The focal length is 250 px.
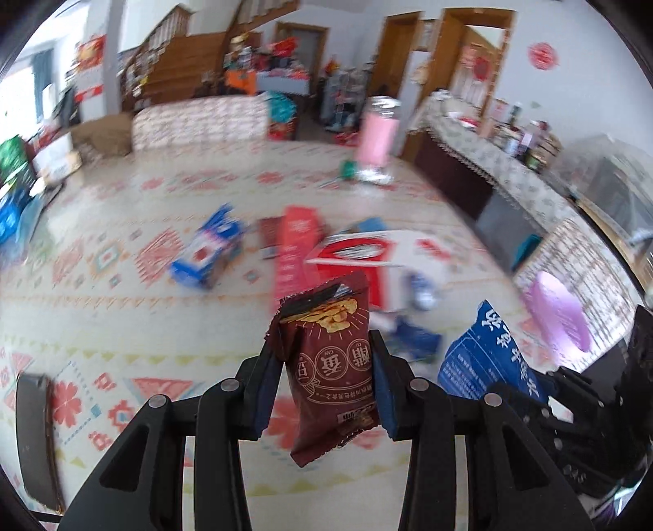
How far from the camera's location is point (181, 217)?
0.337 metres

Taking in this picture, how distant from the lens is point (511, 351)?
0.128 m

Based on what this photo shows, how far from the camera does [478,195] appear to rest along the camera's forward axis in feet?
4.978

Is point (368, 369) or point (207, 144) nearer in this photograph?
point (368, 369)

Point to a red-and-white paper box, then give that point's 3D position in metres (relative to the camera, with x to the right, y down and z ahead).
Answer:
(359,262), at (0.029, -0.008, 0.214)

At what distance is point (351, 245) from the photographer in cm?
23.5

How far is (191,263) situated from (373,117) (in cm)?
45.5

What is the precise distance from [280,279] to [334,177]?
1.099ft

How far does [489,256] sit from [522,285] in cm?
40.8

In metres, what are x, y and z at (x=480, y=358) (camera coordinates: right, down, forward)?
(0.110, 0.062, 0.146)

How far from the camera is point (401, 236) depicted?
0.226 metres

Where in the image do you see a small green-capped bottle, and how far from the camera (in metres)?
[367, 174], 0.484 metres

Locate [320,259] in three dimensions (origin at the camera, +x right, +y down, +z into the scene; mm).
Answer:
(-5, -12, 240)

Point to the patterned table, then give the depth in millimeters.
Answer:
(123, 319), 207 millimeters

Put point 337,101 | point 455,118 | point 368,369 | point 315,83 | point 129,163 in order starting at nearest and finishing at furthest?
point 368,369
point 129,163
point 455,118
point 337,101
point 315,83

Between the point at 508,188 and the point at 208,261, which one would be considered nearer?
the point at 208,261

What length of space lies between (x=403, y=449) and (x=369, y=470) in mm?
38

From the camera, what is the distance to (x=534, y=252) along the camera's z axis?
1.976ft

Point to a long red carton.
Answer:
(296, 249)

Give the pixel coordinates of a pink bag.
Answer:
(559, 319)

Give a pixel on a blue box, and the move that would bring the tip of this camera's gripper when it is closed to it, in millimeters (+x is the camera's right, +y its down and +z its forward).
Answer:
(208, 257), offset (-125, -49, 119)

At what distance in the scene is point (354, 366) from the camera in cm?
9.5

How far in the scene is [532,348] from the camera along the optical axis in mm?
273
